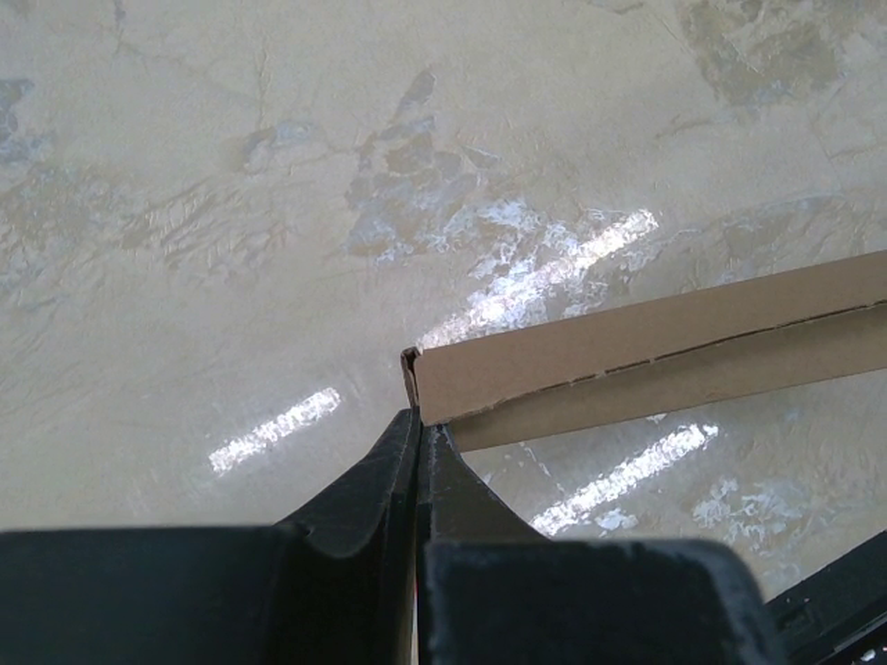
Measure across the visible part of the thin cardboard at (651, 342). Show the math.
Actual span: about 3.1 cm
Opposite edges: (643, 302), (665, 411)
Span in the image = sqrt((665 - 643)^2 + (411 - 302)^2) = 111 px
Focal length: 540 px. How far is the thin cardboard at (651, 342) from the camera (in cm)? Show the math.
Depth = focal length * actual span / span in the image = 540 * 3.1 / 111 = 15.1 cm
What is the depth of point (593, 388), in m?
0.146
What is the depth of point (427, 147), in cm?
30.3
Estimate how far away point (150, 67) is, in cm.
31.4
